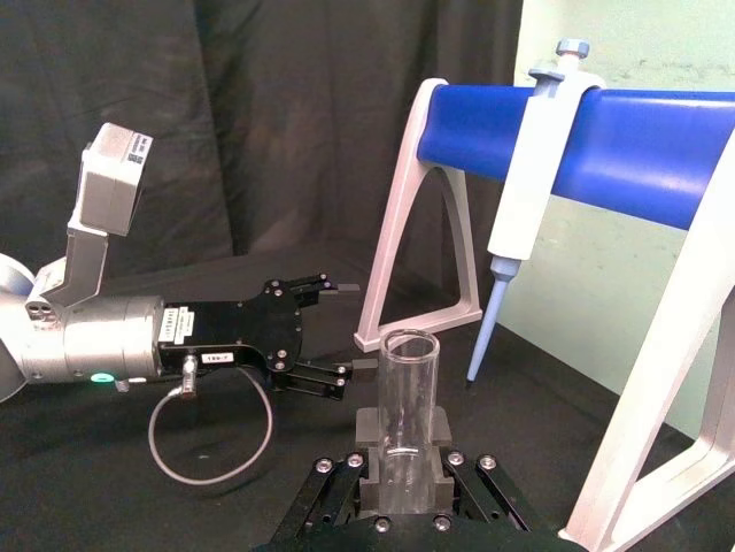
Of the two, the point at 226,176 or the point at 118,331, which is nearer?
the point at 118,331

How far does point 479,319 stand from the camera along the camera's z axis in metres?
0.580

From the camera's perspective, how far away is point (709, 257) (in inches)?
8.40

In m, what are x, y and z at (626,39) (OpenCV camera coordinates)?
(0.369, -0.337, 0.637)

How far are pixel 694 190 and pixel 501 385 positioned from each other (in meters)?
0.276

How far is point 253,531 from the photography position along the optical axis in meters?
0.306

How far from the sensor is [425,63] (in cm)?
74.7

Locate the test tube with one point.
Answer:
[408, 398]

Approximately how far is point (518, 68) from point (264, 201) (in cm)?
49.4

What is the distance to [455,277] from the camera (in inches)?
35.49

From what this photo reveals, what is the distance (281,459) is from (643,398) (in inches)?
10.34

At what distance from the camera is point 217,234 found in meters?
0.739

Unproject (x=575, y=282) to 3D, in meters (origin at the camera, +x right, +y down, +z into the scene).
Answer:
(0.370, 0.010, 0.798)

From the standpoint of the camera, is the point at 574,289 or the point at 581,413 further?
the point at 574,289

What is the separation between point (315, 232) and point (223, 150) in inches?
8.48

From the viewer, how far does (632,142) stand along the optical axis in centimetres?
26.0

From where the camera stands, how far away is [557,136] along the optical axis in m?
0.280
